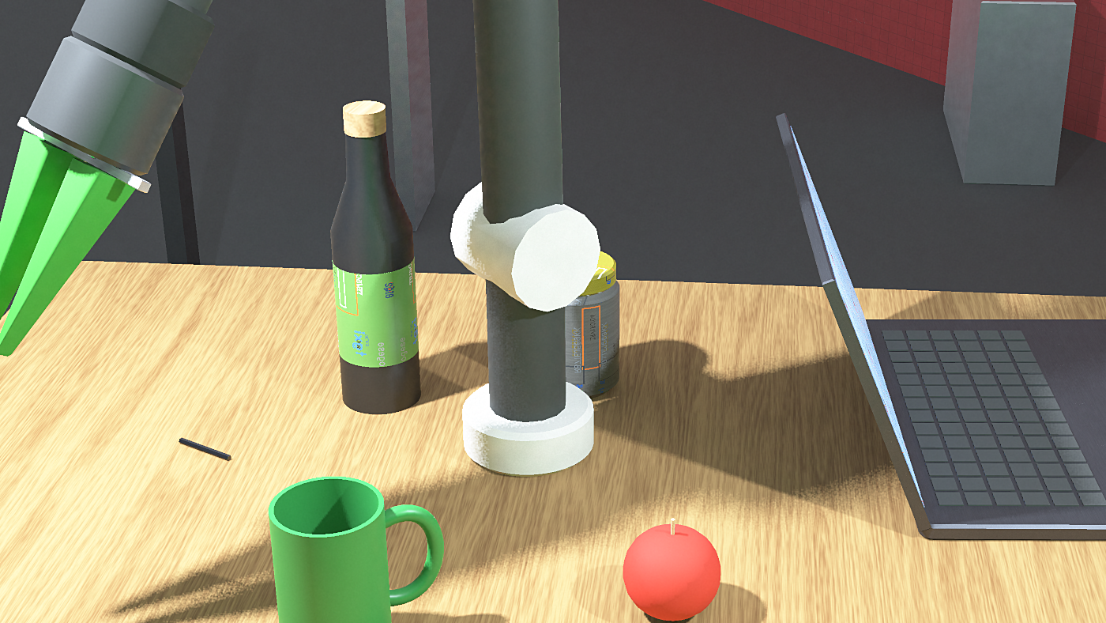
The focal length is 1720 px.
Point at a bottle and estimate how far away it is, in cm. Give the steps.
Location: (374, 274)
Opposite edges: (364, 101), (381, 413)
Apparent span = √((381 − 364)² + (413 − 101)²) = 312 px
Real span ≈ 23.6 cm
Depth = focal length × real span ÷ apparent span = 1720 × 23.6 ÷ 312 = 130.1 cm
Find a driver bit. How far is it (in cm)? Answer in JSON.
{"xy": [205, 449], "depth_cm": 124.1}
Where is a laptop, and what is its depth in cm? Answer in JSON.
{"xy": [976, 406], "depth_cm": 126.4}
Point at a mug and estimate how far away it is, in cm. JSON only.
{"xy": [344, 559], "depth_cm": 97.2}
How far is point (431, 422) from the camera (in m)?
1.280
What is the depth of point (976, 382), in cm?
129.9
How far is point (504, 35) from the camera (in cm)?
108.7
